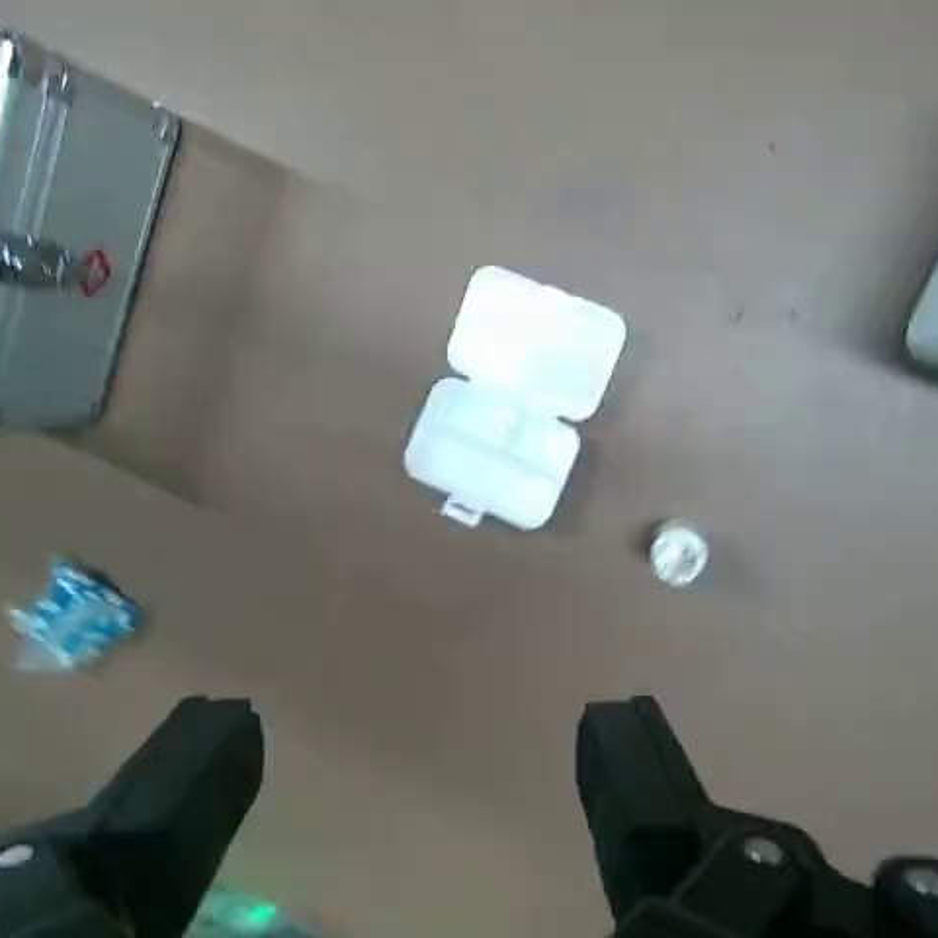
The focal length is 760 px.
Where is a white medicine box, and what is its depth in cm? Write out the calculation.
Location: (534, 350)
Opposite edges: (465, 524), (556, 289)
Size in the image = √((556 − 465)² + (524 − 289)²) = 252 px
Actual size ≈ 16.6 cm
Depth = focal length × actual size ÷ size in the image = 760 × 16.6 ÷ 252 = 50.1 cm
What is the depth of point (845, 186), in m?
0.461
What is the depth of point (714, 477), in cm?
50.4
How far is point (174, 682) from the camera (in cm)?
63.1
